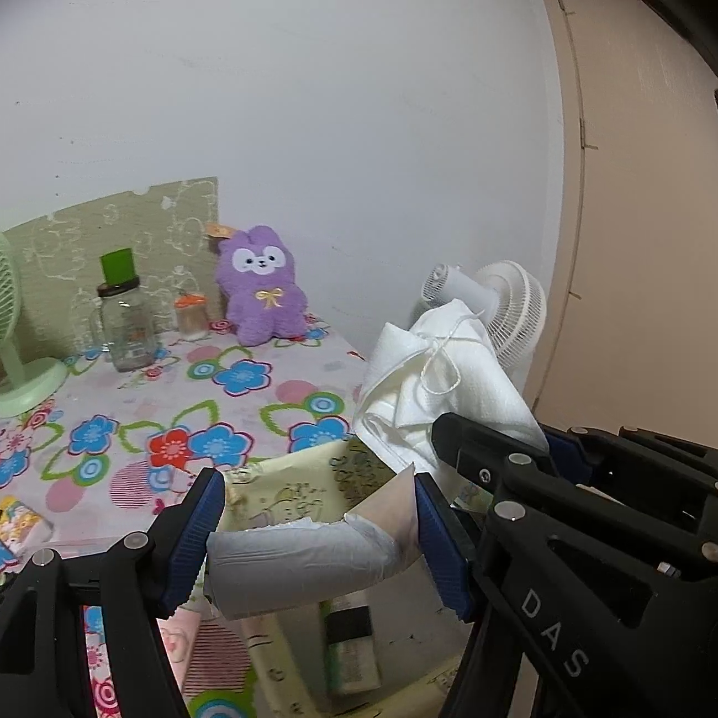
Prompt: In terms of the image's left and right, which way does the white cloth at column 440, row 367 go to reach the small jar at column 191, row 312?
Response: left

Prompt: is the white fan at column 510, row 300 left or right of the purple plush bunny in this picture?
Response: right

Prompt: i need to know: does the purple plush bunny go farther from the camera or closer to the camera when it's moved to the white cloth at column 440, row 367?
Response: closer

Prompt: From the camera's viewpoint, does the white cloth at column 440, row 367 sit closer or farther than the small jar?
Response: closer

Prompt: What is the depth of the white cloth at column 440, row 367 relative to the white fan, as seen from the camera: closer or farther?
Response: closer

